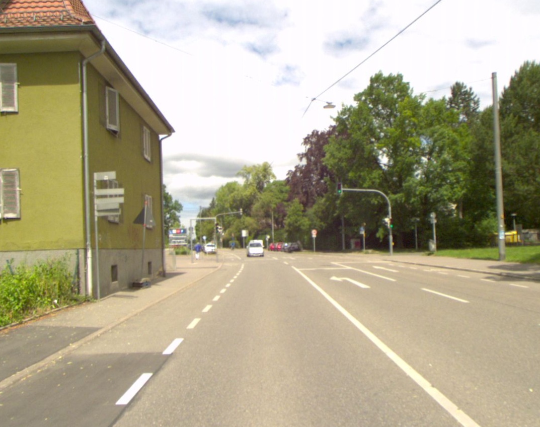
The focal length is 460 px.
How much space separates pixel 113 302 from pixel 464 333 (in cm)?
922

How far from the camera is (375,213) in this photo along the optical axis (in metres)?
51.5

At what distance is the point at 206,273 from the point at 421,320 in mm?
16944

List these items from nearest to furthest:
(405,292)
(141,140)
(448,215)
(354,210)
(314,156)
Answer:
(405,292), (141,140), (448,215), (354,210), (314,156)

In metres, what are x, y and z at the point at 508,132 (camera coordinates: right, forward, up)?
(20.05, 39.36, 6.68)

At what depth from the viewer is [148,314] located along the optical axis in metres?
10.8

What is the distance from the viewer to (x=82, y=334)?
8435 millimetres

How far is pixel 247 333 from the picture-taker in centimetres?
824

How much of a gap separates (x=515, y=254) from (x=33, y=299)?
26.8m

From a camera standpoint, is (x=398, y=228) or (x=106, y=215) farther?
(x=398, y=228)

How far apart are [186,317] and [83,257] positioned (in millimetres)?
3580

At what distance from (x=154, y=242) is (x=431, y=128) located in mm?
34892

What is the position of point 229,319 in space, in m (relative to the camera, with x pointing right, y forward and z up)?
(-0.88, 9.73, -2.30)

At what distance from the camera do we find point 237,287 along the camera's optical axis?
16497 mm

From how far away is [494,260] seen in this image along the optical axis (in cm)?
2523

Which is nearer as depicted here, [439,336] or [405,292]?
[439,336]

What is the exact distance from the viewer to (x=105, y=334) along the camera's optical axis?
8452mm

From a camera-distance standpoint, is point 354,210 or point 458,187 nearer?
point 458,187

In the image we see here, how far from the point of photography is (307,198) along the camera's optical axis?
72.5m

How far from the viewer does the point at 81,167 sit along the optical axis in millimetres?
11864

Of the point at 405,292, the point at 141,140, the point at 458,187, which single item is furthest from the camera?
the point at 458,187

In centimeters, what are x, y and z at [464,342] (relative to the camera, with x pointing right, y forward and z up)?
(299, 697, -200)

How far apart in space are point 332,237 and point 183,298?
46.9 m
